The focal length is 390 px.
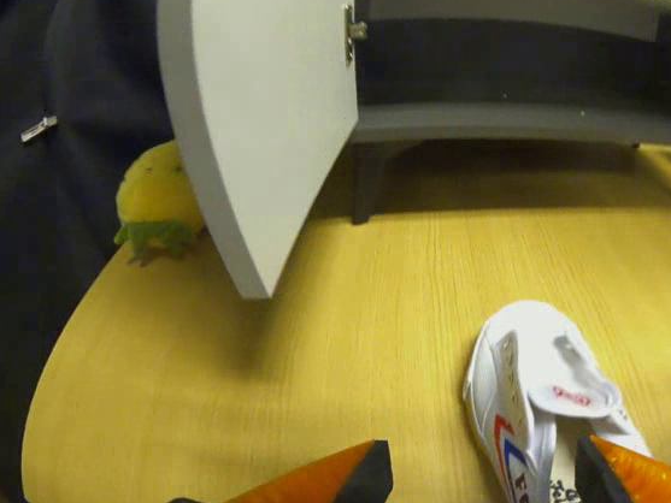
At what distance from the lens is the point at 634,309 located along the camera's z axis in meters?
0.25

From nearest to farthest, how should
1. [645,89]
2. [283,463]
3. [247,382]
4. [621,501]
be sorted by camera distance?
[621,501] < [283,463] < [247,382] < [645,89]

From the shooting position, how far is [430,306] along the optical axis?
12.38 inches

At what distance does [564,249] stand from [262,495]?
35.7 centimetres

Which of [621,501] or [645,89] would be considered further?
[645,89]

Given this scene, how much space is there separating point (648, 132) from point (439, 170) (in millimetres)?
284

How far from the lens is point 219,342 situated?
1.080 feet

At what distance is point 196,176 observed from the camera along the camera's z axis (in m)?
0.13

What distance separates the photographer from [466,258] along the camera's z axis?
0.35 m

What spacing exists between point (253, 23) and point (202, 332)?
29.4 cm

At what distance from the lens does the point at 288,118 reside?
18.8 centimetres

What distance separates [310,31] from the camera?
0.20 meters

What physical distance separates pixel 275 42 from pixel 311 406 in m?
0.26

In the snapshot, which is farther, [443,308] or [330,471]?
[443,308]

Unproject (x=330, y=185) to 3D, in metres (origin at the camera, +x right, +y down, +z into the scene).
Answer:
(-0.010, -0.100, 0.521)

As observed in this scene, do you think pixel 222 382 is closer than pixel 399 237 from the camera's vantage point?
Yes

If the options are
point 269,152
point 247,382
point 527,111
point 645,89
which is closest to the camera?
point 269,152

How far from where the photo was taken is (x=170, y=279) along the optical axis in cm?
42.2

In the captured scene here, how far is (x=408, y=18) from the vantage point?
0.49m

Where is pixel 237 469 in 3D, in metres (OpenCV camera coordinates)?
(-0.085, 0.167, 0.228)

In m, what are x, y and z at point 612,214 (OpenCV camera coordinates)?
(0.317, -0.054, 0.361)

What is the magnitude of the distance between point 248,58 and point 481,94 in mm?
375

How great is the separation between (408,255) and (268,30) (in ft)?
0.91
